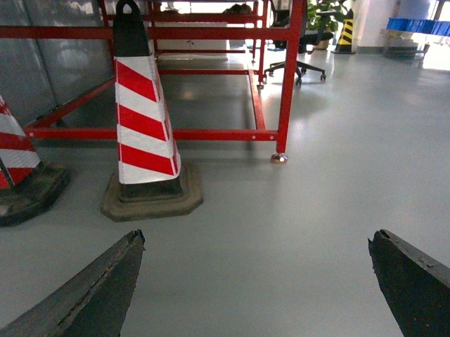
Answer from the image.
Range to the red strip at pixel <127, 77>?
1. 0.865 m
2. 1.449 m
1
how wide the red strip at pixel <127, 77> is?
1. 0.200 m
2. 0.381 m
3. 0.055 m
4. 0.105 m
3
